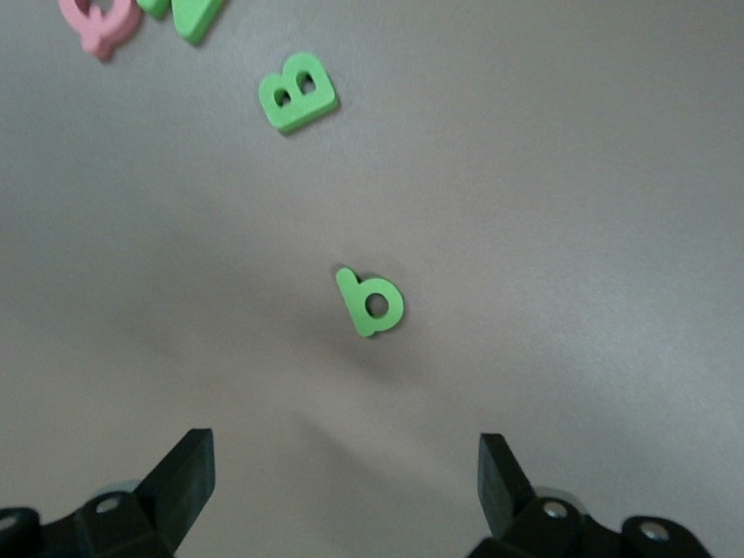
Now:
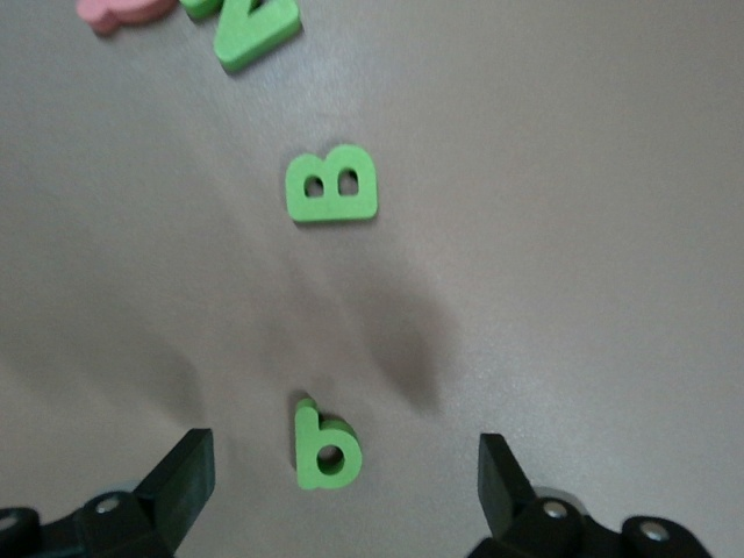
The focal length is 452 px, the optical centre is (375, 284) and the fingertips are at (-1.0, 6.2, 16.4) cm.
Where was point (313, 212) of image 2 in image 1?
[289, 116]
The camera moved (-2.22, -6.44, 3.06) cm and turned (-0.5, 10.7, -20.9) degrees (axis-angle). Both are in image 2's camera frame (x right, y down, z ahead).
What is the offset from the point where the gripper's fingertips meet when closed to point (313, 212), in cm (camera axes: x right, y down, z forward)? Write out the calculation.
In image 1: (289, 116)
Lens distortion: small
Corrected for the turn = (289, 116) rotated by (0.5, -10.7, 20.9) degrees = (270, 68)
Shift in y = 68 − 212 = -144 px
Pixels from centre = 68 − 284 = -216 px
Depth = (focal length × move down − pixels from centre × move ahead) ÷ shift = (452 × (-6.44) − (-216) × 3.06) ÷ (-144) = (-2910.88 − (-660.96)) ÷ (-144) = -2249.92 ÷ (-144) = 15.6 cm
Right of the camera = (x − centre x) × depth ÷ focal length = (313 − 375) × 15.6 ÷ 452 = -2.1 cm
Down from the camera = (y − centre y) × depth ÷ focal length = (212 − 284) × 15.6 ÷ 452 = -2.5 cm
Offset = (right, down, depth) − fingertips = (-2.1, -2.5, 15.6) − (-1.0, 6.2, 16.4) = (-1.1, -8.7, -0.8) cm
Between the fingers? no
